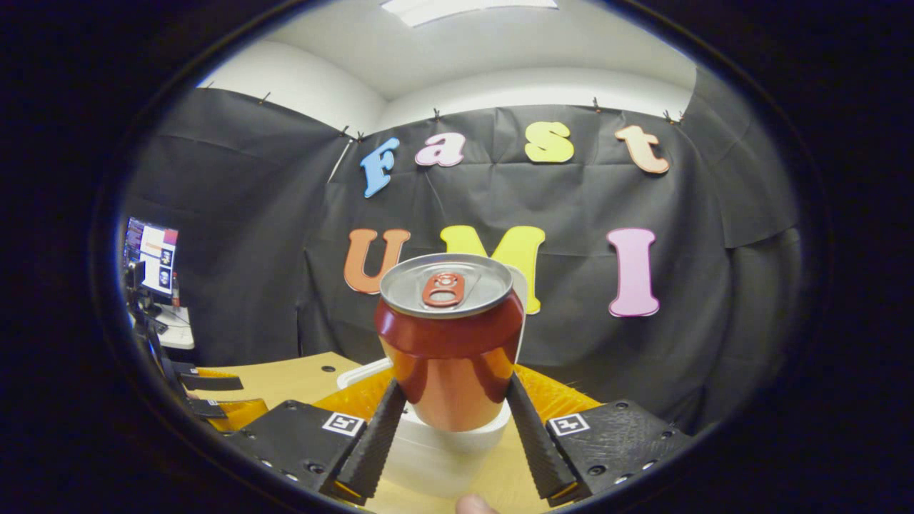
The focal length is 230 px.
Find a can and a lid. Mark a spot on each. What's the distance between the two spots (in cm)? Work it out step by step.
Can: pixel (448, 315), depth ~ 7.7 cm
Lid: pixel (443, 286), depth ~ 9.0 cm
Gap in the image plane ~ 1.0 cm
Depth gap = 9.0 - 7.7 = 1.3 cm
Total distance = sqrt(gap in the image plane**2 + depth gap**2) = sqrt(1.0**2 + 1.3**2) = 1.6 cm
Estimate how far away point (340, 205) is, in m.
1.012
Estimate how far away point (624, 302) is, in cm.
51.4
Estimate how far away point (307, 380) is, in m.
0.533
